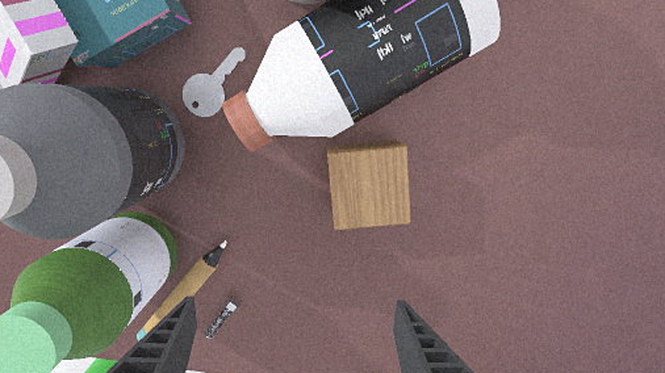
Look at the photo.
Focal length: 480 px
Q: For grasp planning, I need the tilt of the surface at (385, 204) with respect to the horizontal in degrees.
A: 0
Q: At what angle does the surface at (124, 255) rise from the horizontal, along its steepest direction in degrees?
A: 90
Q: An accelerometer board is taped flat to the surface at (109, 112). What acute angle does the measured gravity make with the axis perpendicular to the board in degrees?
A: 90
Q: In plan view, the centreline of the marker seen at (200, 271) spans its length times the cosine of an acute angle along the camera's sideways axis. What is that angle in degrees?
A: 49
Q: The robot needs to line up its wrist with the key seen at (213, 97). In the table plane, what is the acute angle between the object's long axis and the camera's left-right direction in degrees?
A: 37
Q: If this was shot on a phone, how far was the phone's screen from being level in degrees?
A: 11
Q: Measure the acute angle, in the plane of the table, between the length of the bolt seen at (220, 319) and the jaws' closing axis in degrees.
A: 55
